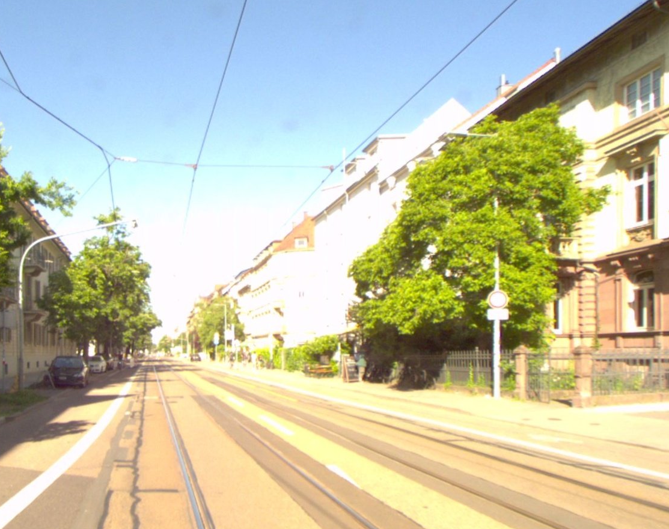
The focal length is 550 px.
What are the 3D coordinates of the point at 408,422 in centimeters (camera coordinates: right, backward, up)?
(177, -1480, -412)

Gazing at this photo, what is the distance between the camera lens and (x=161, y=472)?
6922mm

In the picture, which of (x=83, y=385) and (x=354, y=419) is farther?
(x=83, y=385)

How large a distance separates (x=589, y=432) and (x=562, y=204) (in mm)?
8535

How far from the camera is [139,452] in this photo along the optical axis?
8208mm

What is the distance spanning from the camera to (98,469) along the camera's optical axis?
22.3 feet

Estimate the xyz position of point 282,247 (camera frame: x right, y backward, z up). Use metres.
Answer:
(-8.17, -79.63, 2.37)

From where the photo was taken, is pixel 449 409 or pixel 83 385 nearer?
pixel 449 409

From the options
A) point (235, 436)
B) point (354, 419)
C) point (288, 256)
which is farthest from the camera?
point (288, 256)

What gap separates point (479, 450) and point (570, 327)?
15798 millimetres

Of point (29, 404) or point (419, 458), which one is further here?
point (29, 404)

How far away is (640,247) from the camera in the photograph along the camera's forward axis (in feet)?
77.9

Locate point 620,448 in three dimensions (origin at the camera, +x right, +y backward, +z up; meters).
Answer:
(5.32, -12.13, -3.70)

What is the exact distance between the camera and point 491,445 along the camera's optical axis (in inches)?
444

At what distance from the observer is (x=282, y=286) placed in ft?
255

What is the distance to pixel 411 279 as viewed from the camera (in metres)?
22.8

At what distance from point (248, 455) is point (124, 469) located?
236cm

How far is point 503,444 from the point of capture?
11.6 m

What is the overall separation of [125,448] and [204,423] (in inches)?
152

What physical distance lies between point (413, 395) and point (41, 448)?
17285 mm

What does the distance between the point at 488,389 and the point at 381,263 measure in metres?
6.11

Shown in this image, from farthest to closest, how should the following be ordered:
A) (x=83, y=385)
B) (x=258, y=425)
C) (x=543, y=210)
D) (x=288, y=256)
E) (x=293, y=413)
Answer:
(x=288, y=256) → (x=83, y=385) → (x=543, y=210) → (x=293, y=413) → (x=258, y=425)

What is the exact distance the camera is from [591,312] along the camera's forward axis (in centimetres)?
2476
